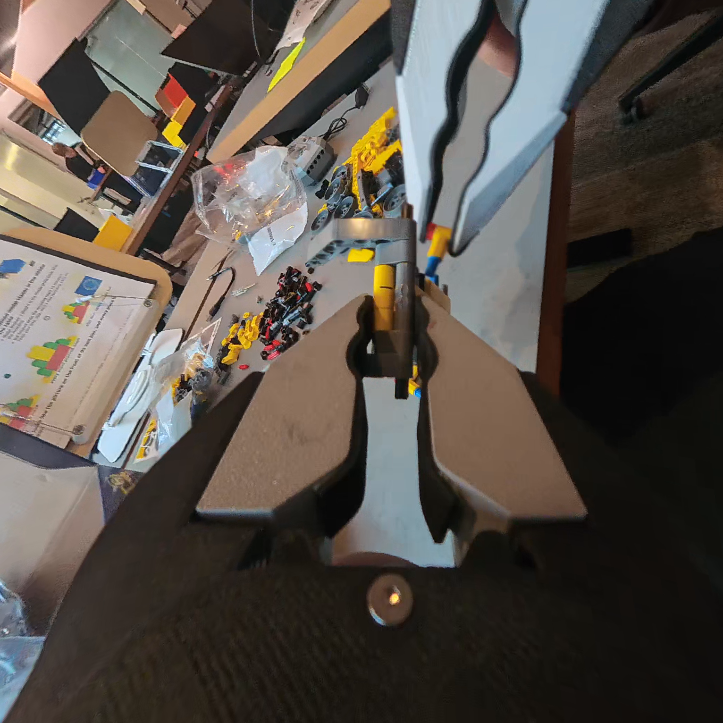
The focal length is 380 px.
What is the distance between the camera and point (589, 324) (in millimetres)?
278

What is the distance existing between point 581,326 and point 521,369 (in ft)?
0.436

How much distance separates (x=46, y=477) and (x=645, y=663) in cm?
56.2

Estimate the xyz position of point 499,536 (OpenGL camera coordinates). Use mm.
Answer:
(22, -27, -61)

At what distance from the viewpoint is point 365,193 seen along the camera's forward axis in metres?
0.365

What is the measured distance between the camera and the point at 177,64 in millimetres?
3721

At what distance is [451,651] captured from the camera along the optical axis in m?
0.047

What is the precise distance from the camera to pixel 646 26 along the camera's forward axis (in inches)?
6.63

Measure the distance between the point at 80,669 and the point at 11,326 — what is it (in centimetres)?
66.6

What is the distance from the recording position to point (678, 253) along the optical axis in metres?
0.243

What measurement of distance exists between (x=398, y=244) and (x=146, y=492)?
99 mm

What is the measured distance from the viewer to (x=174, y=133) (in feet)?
6.990

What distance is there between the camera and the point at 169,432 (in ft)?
1.263

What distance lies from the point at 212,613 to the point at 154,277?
665 mm

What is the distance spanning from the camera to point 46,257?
0.591 metres

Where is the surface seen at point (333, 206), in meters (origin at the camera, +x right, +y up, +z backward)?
(-0.027, 0.173, -0.408)

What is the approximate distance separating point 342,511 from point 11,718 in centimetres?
4.6

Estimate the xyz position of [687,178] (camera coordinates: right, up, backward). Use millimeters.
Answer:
(769, 434, -789)
